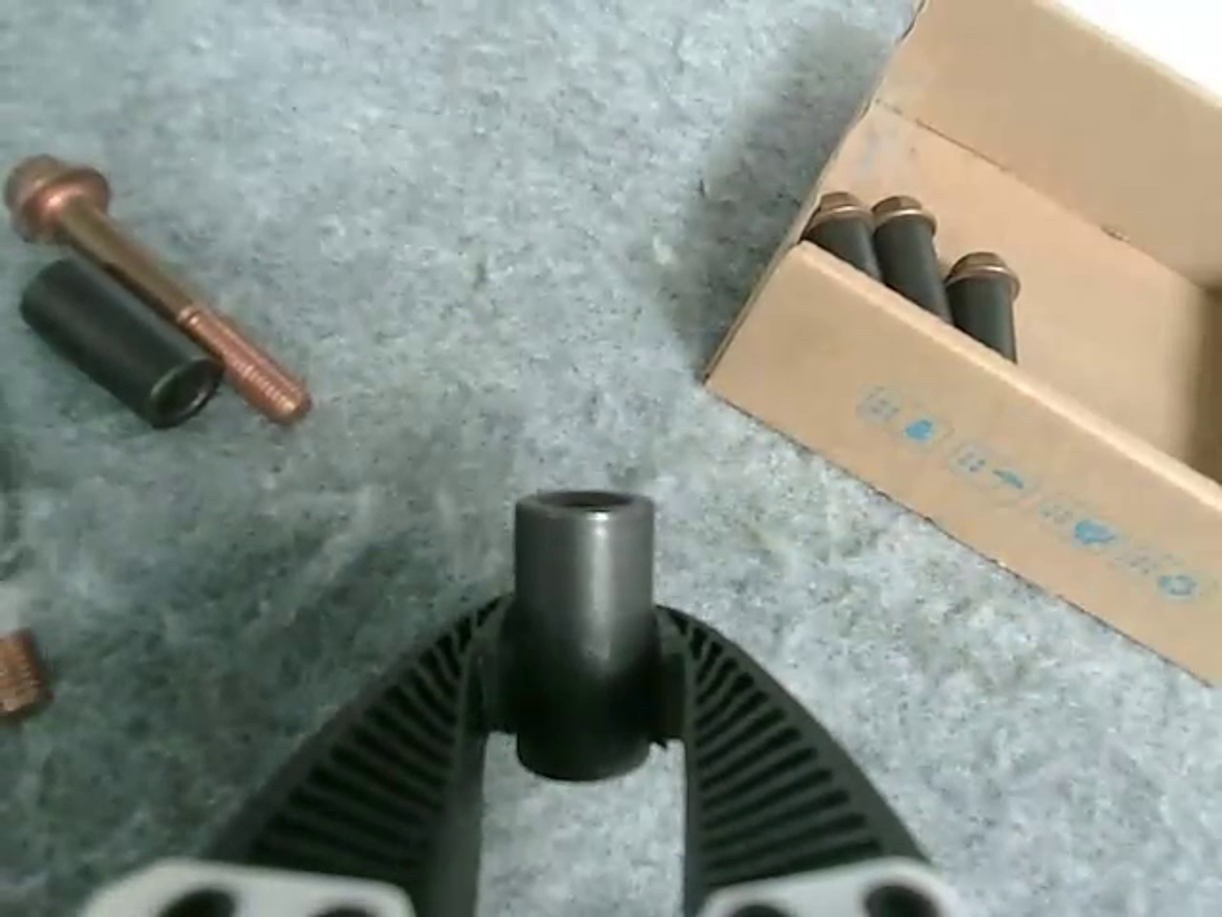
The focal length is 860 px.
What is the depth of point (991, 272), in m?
0.233
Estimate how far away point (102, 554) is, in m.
0.156
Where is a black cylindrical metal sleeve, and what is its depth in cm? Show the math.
Location: (73, 304)
Endpoints: (92, 376), (146, 307)
Size in pixels = √((146 - 92)² + (376 - 307)²) = 88 px
Real size ≈ 1.6 cm
Distance from the camera = focal length × real size / size in pixels = 860 × 1.6 / 88 = 15.6 cm
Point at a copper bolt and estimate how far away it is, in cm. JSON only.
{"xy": [23, 677], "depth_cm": 14.0}
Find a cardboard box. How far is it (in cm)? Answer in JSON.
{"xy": [1054, 151], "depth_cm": 27.7}
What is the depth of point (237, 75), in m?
0.218
